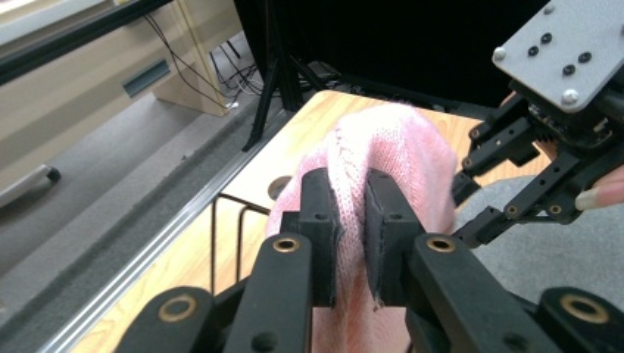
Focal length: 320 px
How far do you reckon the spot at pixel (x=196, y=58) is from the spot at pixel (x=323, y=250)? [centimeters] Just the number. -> 157.6
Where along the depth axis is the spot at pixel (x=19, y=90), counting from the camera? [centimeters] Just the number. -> 95.9
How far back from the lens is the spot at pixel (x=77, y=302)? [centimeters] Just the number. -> 104.1
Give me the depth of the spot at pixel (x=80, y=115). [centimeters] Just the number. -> 111.2
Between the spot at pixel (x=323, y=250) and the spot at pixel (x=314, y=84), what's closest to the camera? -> spot at pixel (x=323, y=250)
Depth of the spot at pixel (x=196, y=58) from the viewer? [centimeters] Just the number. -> 145.4
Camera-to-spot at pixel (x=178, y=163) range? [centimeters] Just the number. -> 144.6
